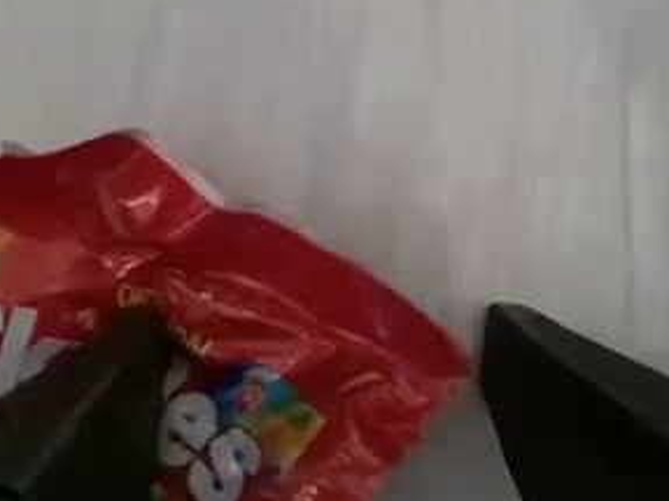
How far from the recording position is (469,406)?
10.8 centimetres

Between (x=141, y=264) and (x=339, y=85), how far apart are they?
0.124 ft

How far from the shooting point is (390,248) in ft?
0.349

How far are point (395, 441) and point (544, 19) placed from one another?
61 millimetres

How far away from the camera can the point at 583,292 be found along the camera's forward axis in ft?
0.348

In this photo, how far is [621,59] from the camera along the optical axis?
0.350 feet

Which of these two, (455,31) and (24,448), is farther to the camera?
(455,31)

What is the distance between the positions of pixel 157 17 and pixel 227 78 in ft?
0.046

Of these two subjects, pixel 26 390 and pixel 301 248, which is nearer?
pixel 26 390

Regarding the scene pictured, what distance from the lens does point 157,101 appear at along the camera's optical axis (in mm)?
107

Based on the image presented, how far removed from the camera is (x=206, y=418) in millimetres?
94

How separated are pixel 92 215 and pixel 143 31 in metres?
0.030

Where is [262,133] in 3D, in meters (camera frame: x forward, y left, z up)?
(0.107, 0.010, 0.017)

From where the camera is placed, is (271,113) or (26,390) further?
(271,113)

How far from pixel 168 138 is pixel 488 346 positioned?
54mm

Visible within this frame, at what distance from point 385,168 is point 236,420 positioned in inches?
1.57

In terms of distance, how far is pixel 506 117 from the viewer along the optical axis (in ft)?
0.350

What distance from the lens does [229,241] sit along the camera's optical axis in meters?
0.096

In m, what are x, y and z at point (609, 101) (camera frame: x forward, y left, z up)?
(0.107, -0.037, 0.021)

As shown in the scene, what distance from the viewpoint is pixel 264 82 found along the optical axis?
0.107 metres

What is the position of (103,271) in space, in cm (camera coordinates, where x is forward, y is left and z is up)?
(9.5, 3.0, -0.3)
